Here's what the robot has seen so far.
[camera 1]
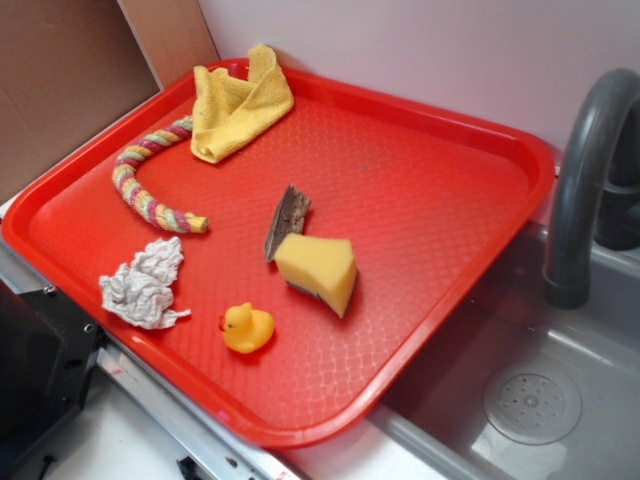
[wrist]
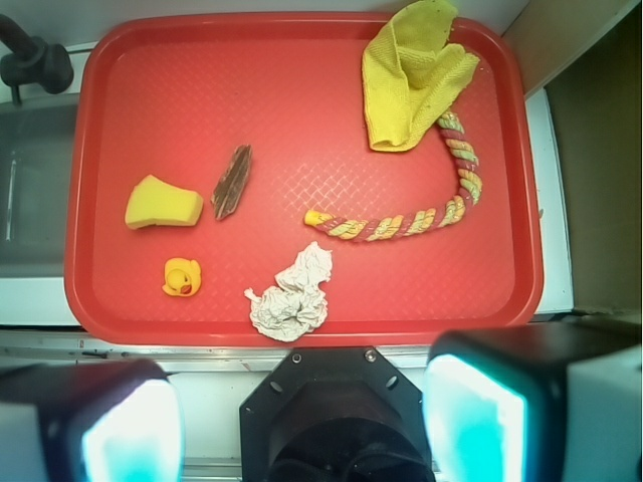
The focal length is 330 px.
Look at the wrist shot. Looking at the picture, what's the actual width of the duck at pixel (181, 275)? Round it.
My estimate is 3 centimeters.

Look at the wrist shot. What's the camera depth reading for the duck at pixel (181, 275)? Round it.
Around 26 centimeters.

